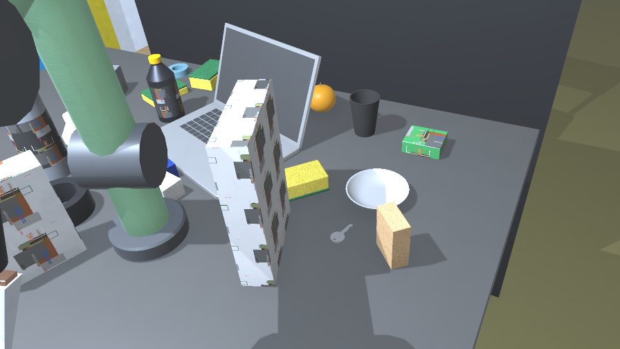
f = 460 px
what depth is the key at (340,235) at around 83.8 centimeters
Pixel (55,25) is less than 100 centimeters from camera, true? yes
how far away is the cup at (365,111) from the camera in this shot around 103.0 centimeters
